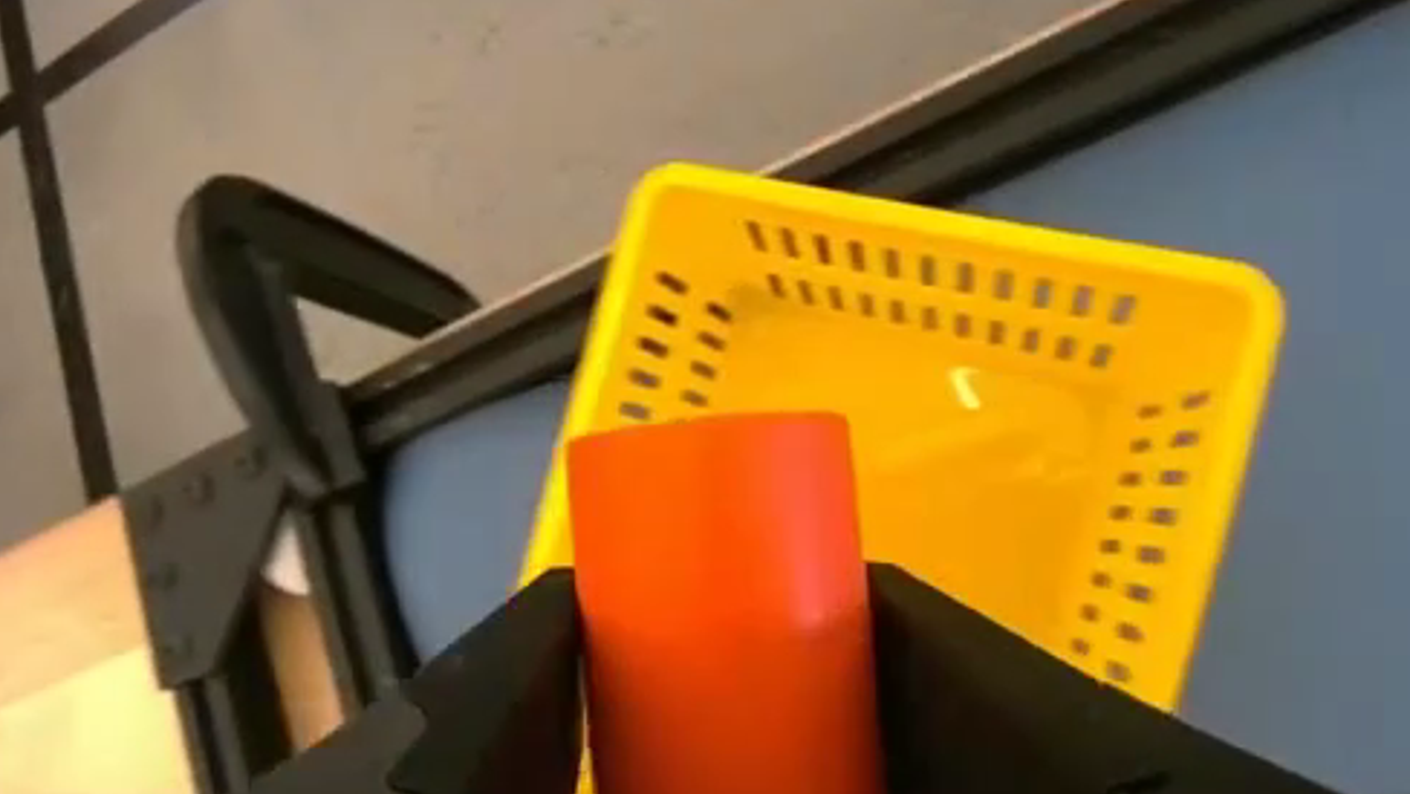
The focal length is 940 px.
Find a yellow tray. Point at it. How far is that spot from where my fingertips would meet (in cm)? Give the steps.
Where the fingertips would meet: pixel (738, 608), depth ≈ 11.0 cm
Yellow tray: pixel (1038, 362), depth ≈ 19.6 cm
Forward = object depth - fingertip depth = 19.6 - 11.0 = 8.6 cm
Right of the fingertips ≈ 7.1 cm
Down from the fingertips ≈ -3.6 cm
Distance = √(forward² + right² + down²) = √(8.6² + 7.1² + (-3.6)²) = 11.7 cm
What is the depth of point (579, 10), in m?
1.122
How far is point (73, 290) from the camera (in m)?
1.479
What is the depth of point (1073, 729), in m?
0.064
